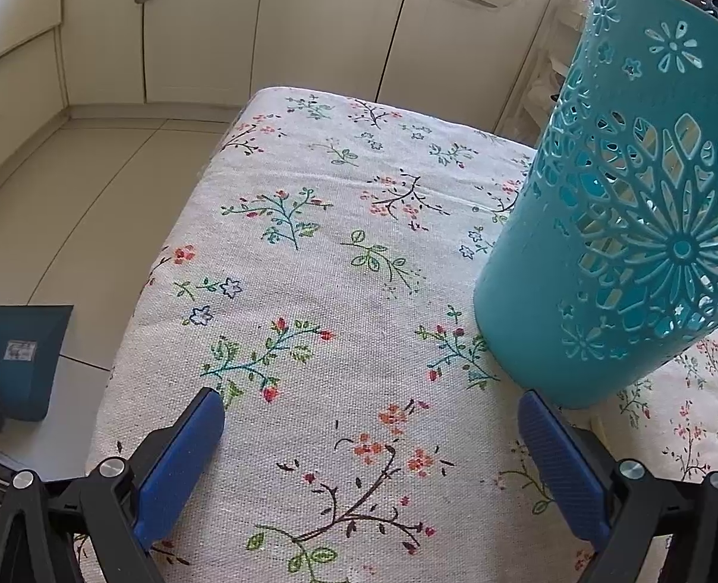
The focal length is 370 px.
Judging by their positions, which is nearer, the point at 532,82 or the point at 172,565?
the point at 172,565

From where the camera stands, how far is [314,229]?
0.180m

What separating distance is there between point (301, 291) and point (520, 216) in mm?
95

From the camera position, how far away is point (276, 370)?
13.0cm

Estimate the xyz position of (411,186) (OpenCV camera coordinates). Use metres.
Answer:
(0.033, -0.065, 0.220)

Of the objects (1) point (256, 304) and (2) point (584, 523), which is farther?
(1) point (256, 304)

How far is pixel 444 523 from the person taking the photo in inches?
4.17

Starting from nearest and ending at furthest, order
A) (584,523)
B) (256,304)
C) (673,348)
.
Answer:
1. (584,523)
2. (673,348)
3. (256,304)

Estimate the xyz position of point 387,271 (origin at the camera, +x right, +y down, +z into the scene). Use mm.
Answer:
(13, -10, 172)

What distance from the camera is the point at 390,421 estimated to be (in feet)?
0.419

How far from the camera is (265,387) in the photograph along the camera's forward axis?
0.411 feet

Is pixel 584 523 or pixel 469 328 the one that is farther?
pixel 469 328

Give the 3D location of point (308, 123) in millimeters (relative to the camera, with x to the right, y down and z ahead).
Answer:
(-37, -121, 243)

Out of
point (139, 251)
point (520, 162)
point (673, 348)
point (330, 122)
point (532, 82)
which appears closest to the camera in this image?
point (673, 348)

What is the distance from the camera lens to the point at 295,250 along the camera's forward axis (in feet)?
0.554

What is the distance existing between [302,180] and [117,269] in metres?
0.621

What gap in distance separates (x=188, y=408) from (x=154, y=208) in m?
0.804

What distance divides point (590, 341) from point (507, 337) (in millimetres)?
40

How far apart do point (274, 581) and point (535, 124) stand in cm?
96.5

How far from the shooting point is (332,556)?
93mm

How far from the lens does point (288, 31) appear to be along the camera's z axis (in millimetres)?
775

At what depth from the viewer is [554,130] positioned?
105 mm

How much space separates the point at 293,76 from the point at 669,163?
3.385 feet
